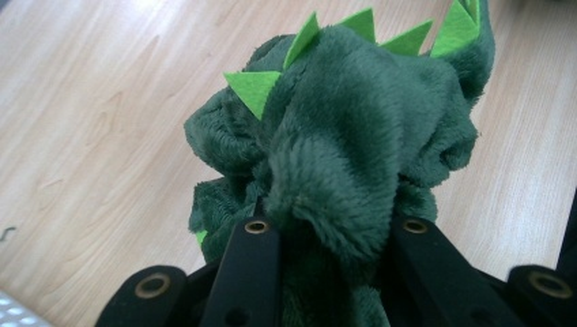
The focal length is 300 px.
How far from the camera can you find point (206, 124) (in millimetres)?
132

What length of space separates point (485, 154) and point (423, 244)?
230mm

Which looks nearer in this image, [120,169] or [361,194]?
[361,194]

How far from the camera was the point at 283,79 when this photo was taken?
9.0 cm

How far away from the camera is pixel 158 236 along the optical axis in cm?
25.3

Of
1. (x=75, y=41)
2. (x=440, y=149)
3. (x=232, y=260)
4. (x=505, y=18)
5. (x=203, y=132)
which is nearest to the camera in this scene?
(x=232, y=260)

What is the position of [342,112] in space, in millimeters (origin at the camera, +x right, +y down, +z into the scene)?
(14, -13, 76)

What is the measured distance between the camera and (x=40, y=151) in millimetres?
281

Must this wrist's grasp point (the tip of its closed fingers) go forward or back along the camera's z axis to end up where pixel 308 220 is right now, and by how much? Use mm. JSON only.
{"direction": "back", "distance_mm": 40}

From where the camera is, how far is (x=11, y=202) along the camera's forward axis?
270mm

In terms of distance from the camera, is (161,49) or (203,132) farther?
(161,49)

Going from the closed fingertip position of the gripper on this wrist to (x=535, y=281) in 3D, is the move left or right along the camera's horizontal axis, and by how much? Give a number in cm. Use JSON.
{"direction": "right", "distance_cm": 3.9}

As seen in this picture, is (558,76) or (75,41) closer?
(558,76)

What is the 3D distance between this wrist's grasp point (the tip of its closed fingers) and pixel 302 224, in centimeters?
3.9

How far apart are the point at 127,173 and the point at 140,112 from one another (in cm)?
6.1

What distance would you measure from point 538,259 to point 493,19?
0.720 feet

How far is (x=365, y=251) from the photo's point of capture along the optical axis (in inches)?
2.86

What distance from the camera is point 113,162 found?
273 mm

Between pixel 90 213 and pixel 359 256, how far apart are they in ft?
0.90

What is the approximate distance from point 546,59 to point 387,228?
30.6 cm

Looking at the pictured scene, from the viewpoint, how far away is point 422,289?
0.05 meters

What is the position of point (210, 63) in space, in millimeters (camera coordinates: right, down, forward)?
(-78, -100, 294)

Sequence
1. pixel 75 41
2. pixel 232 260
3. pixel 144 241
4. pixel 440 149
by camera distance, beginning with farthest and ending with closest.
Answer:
pixel 75 41 → pixel 144 241 → pixel 440 149 → pixel 232 260

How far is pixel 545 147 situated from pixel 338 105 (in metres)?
0.27

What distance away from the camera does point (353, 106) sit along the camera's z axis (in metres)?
0.07

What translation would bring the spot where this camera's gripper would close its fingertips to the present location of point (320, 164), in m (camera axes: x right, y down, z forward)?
(-0.002, -0.007, -0.039)

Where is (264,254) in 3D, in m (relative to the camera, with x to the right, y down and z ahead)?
(-0.005, 0.020, 0.065)
